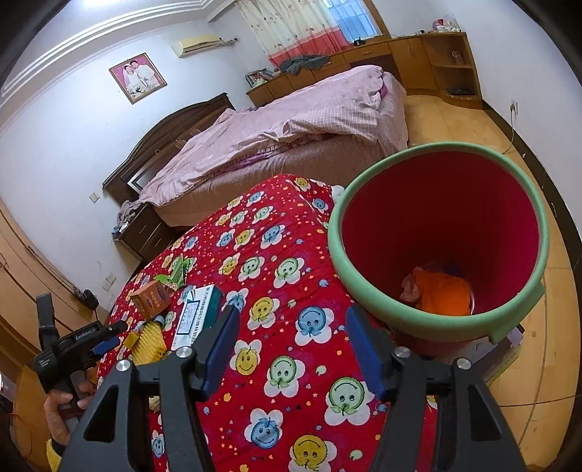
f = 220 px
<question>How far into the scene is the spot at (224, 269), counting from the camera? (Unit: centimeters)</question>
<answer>30.5 centimeters.</answer>
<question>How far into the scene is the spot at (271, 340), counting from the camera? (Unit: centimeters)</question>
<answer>19.5 centimeters.</answer>
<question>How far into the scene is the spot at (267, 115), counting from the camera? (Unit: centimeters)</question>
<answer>144.8 centimeters.</answer>
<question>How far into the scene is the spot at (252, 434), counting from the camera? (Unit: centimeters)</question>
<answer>13.7 centimeters.</answer>
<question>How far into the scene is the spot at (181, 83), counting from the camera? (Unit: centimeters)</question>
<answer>200.0 centimeters.</answer>
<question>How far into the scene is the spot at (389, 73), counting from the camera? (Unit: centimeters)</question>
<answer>140.0 centimeters.</answer>
